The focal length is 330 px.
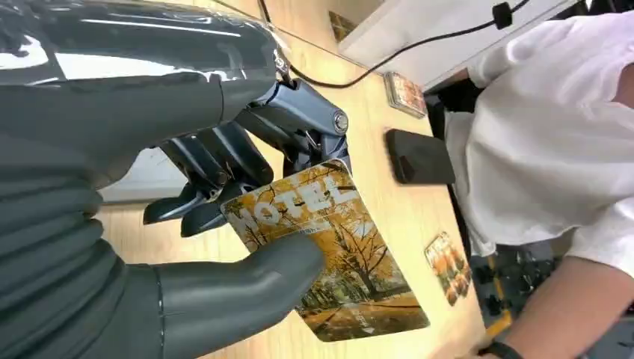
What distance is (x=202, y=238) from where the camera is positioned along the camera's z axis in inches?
9.33

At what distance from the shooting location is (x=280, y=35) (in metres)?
0.335

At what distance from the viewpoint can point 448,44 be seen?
0.405m

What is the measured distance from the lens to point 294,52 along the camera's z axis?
13.44 inches
